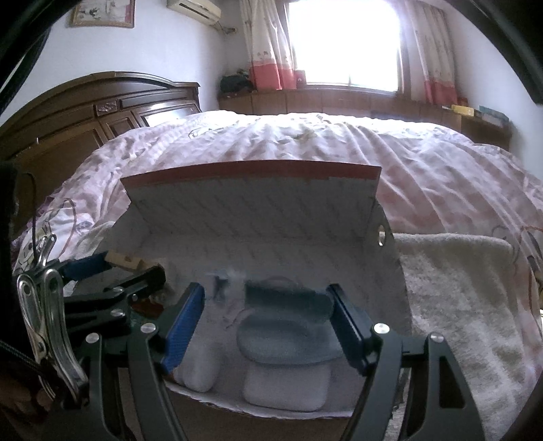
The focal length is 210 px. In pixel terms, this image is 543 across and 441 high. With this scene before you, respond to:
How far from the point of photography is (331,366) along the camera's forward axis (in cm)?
11.0

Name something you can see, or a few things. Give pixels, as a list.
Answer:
- bright window (343, 44)
- dark wooden headboard (101, 112)
- cream towel (457, 288)
- air conditioner (193, 8)

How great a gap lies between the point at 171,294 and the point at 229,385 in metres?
0.102

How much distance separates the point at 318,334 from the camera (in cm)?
11.5

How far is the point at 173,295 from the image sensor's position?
0.184 metres

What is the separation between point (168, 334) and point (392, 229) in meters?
0.245

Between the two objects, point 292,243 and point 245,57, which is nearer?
point 292,243

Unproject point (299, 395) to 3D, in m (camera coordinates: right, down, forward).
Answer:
(0.023, 0.100, 0.097)

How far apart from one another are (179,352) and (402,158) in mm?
414

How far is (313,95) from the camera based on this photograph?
179.8 cm

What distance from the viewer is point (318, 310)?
3.68 inches

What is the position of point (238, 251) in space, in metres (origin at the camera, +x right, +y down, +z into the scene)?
(-0.025, 0.020, 0.216)

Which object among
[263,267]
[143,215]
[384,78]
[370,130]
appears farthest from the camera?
[384,78]

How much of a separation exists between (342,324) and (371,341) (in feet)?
0.059

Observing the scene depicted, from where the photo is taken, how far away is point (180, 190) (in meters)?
0.201

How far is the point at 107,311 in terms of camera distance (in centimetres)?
7.9

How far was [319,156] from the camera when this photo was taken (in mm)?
337

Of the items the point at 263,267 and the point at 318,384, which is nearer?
the point at 318,384
